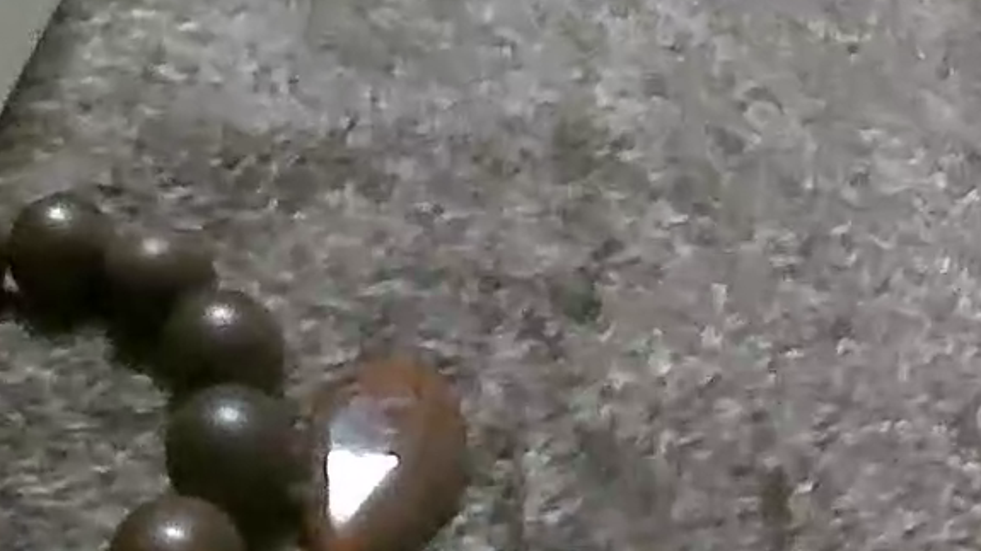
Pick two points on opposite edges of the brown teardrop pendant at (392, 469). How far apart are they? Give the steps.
Physical size ~ 2.3 cm
Endpoints: (313, 462), (464, 476)
Apparent size = sqrt((464 - 313)**2 + (476 - 462)**2) = 152 px
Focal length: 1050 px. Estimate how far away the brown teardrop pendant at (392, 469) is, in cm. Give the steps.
Distance = focal length * physical size / apparent size = 1050 * 2.3 / 152 = 15.9 cm
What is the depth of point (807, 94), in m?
0.24
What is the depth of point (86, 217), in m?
0.17
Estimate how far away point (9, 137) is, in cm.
21.0
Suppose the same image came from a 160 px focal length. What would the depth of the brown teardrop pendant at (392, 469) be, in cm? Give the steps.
Distance = focal length * physical size / apparent size = 160 * 2.3 / 152 = 2.4 cm
